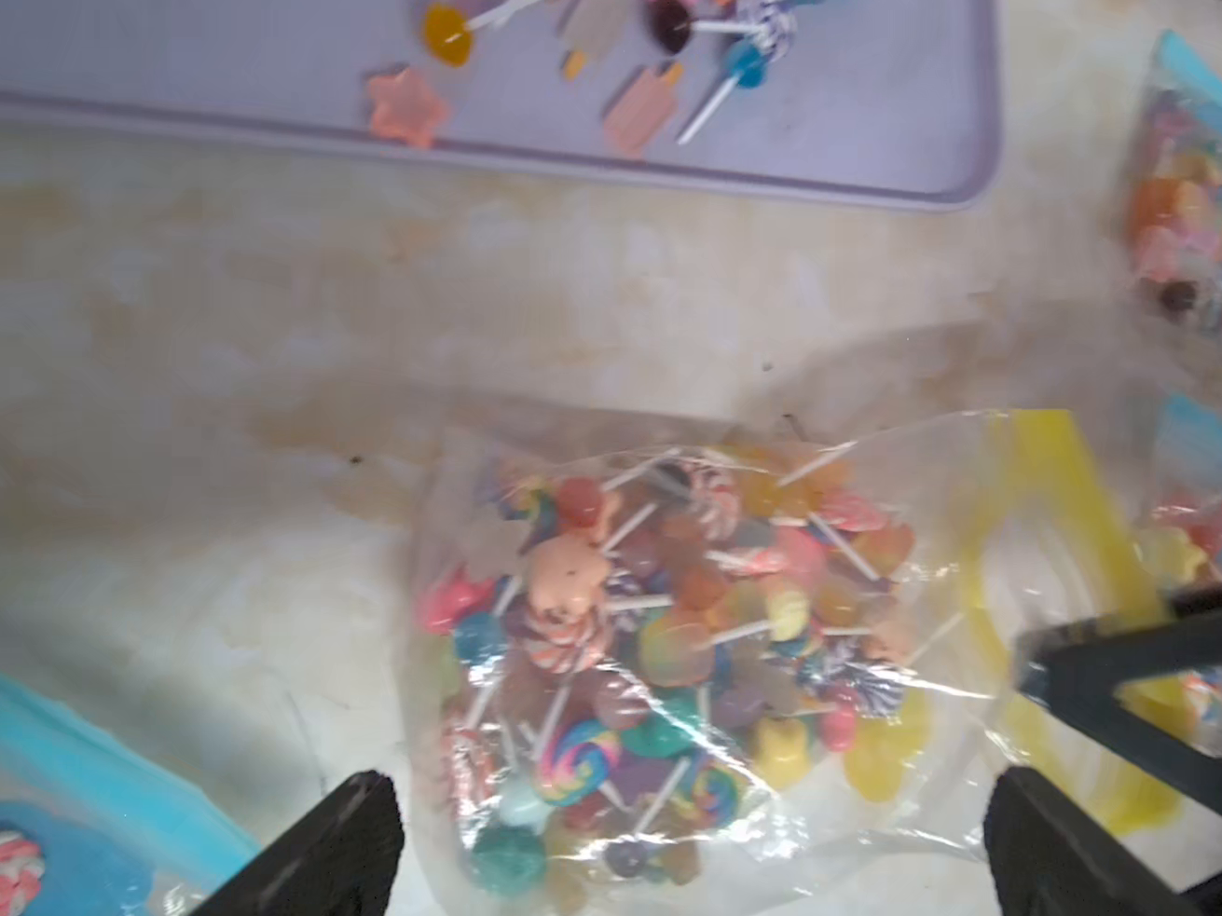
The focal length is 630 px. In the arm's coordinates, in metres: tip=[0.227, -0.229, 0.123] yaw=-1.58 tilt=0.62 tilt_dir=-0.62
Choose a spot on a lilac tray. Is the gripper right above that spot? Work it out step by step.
Lilac tray: at (147, 26)
Spot straight below the gripper: (567, 662)
Offset right in the picture: about -0.103 m
Offset up in the picture: about 0.156 m
Picture right, in the arm's axes = (cos(yaw), sin(yaw)) = (cos(-1.58), sin(-1.58)) = (-0.009, -1.000)
Picture up, in the arm's axes = (-sin(yaw), cos(yaw)) = (1.000, -0.009)
Move = offset right * picture right + offset up * picture up = -0.103 * (-0.009, -1.000) + 0.156 * (1.000, -0.009) = (0.157, 0.102) m
Target = tip + move = (0.227, -0.229) + (0.157, 0.102) = (0.384, -0.127) m
Distance to move = sqrt(0.157^2 + 0.102^2) = 0.187 m
Lined up (within 0.02 m)? 0.187 >= 0.02, so no
